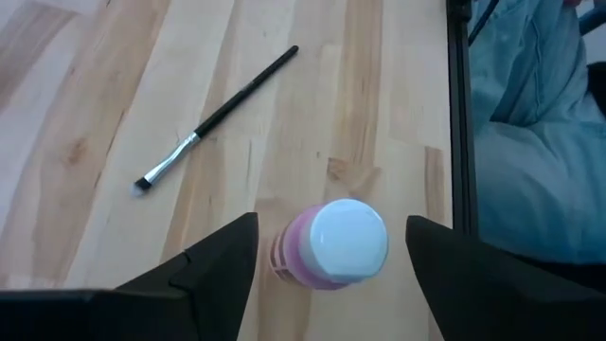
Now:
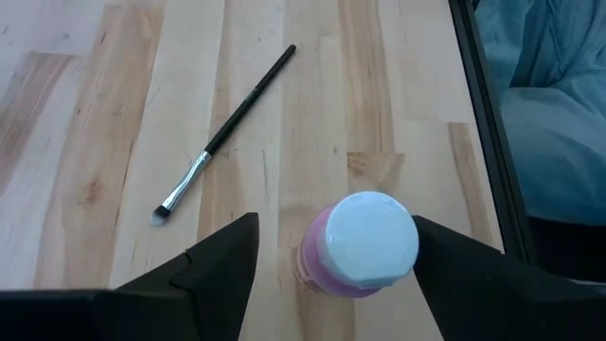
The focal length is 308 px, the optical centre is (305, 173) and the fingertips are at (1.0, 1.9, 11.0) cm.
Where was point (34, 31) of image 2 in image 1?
out of view
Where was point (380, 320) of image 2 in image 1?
[332, 313]
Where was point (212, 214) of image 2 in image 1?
[192, 194]
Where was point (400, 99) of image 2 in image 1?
[386, 117]
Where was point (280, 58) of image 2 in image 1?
[282, 56]
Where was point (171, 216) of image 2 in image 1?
[152, 189]
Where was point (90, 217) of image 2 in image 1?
[69, 177]
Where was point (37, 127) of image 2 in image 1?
[27, 78]
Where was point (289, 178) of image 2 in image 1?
[270, 173]
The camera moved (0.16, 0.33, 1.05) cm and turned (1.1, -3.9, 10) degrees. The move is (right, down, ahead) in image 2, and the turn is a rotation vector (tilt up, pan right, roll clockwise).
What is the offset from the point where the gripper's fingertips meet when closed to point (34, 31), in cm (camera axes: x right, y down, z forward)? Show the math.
Same point in image 1: out of view, so can't triangulate
Estimated depth ≈ 21.2 cm
Right of the camera ≈ -18.9 cm
Down from the camera ≈ -9.9 cm
Offset = (right, down, depth) − fingertips = (-18.9, -9.9, 21.2) − (1.0, 1.9, 11.0) = (-19.9, -11.8, 10.2) cm
Would the fingertips close on that exact spot? no
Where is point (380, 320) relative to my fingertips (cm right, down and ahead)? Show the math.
Same point in image 1: (332, 313)
Lens distortion: small
Corrected for the turn = (332, 313) rotated by (-1.1, 3.9, -10) degrees = (379, 313)
Parallax in y = 313 − 320 = -7 px, too small to triangulate
Estimated depth ≈ 16.8 cm
Right of the camera = (x − centre x) × depth / focal length = (380 − 305) × 16.8 / 308 = 4.1 cm
Down from the camera = (y − centre y) × depth / focal length = (320 − 173) × 16.8 / 308 = 8.0 cm
Offset = (right, down, depth) − fingertips = (4.1, 8.0, 16.8) − (1.0, 1.9, 11.0) = (3.1, 6.1, 5.8) cm
Would the fingertips close on that exact spot? no
